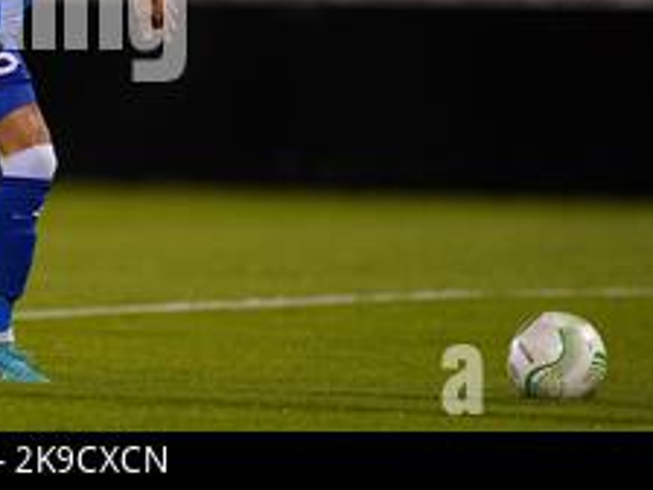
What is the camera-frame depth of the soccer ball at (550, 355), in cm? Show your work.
Opposite edges: (506, 355), (607, 355)
True size parallel to the image plane ~ 29.5 cm
Apparent size = 607 - 506 = 101 px
Focal length ~ 3210 px
Depth = focal length * true size / apparent size = 3210 * 29.5 / 101 = 937.6 cm
